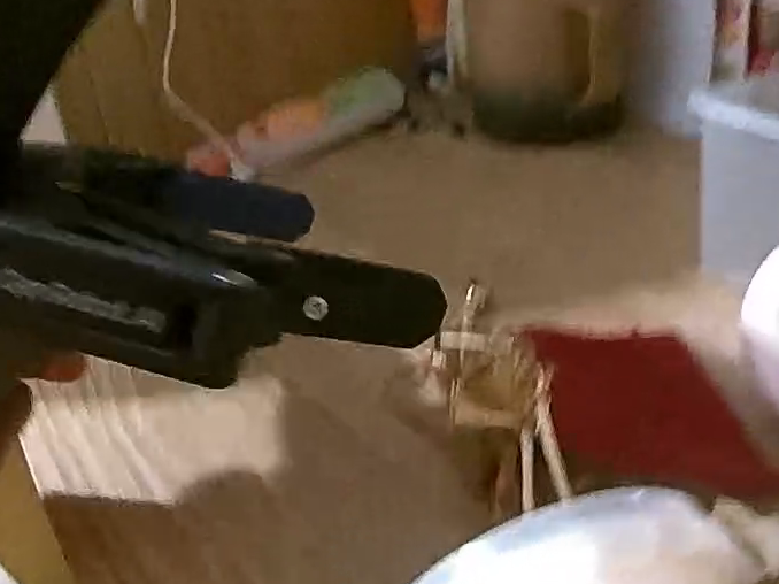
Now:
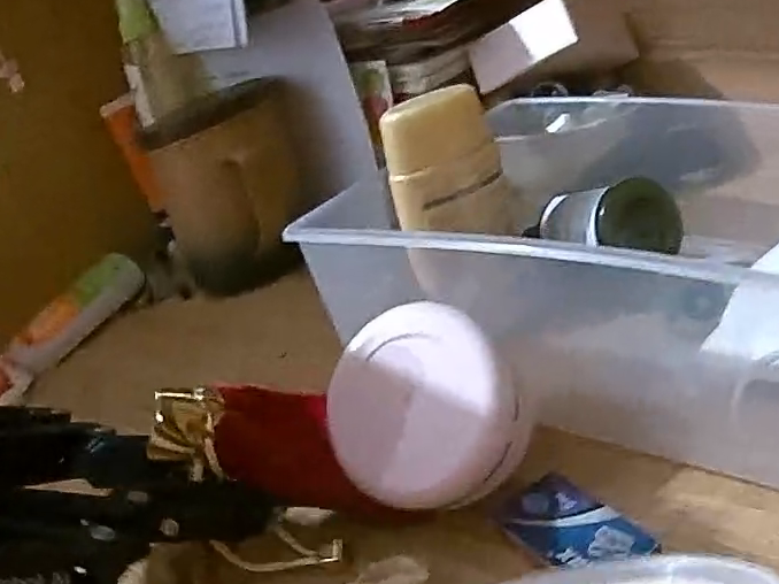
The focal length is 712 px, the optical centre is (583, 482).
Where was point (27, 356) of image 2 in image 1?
[255, 148]
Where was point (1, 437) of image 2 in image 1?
moved
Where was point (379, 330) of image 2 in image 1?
out of view
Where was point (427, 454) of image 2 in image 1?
out of view
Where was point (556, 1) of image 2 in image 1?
out of view
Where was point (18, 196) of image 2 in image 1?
out of view
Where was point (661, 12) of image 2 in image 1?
out of view
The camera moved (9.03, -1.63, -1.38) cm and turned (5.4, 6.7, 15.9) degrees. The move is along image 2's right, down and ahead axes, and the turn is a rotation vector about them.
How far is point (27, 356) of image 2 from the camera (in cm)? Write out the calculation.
In image 1: (255, 148)
Lens distortion: too large to triangulate
Depth ~ 36.0 cm
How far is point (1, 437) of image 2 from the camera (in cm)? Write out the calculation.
In image 1: it moved, so can't triangulate
Depth ~ 17.5 cm
